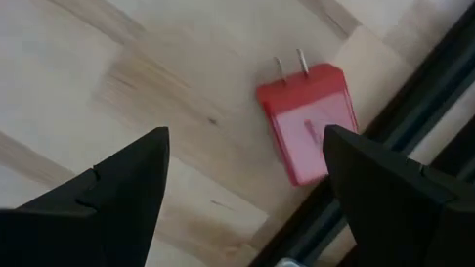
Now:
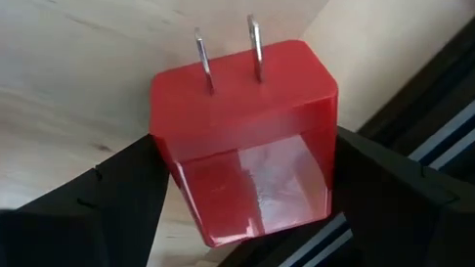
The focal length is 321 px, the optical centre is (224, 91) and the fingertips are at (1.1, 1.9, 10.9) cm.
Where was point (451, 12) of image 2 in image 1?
[401, 67]
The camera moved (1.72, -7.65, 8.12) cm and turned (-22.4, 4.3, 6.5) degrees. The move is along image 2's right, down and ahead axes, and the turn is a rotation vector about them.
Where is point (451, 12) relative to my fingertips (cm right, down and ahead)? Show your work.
Match in image 1: (401, 67)
Lens distortion: small
Without the rotation = (401, 67) rotated by (22.4, -4.3, -6.5) degrees = (379, -88)
Shift in y = -88 - 12 = -100 px
Pixels from centre = -88 - 91 = -179 px
Depth = (focal length × move down - pixels from centre × move ahead) / shift = (321 × (-7.65) - (-179) × 8.12) / (-100) = (-2455.65 - (-1453.48)) / (-100) = -1002.17 / (-100) = 10.0 cm
Right of the camera = (x - centre x) × depth / focal length = (451 - 224) × 10.0 / 321 = 7.1 cm
Down from the camera = (y - centre y) × depth / focal length = (12 - 91) × 10.0 / 321 = -2.5 cm
Offset = (right, down, depth) - fingertips = (7.1, -2.5, 10.0) - (1.1, 1.9, 10.9) = (6.0, -4.4, -0.9) cm
Between the fingers? no
